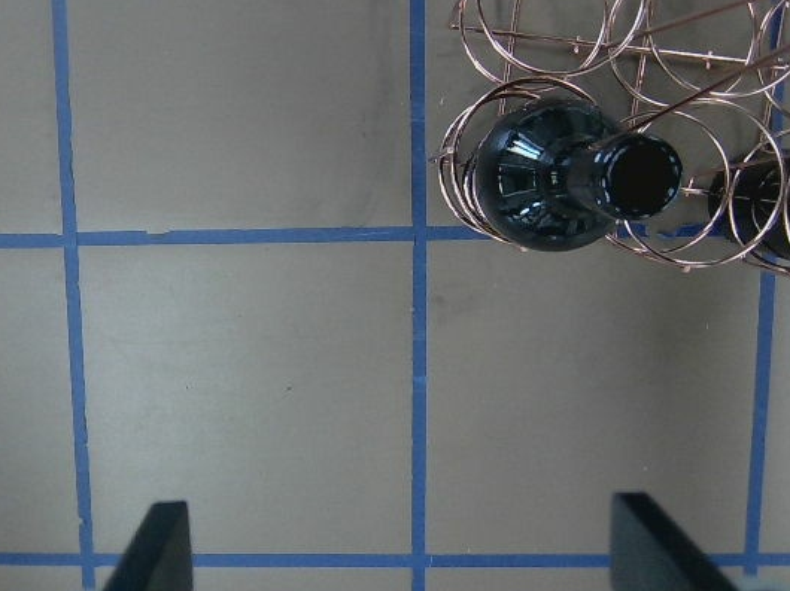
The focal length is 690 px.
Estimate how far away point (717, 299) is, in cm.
47.7
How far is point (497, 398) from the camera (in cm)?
49.0
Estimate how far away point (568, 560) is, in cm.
50.0
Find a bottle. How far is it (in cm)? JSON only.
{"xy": [561, 171], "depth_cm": 27.4}
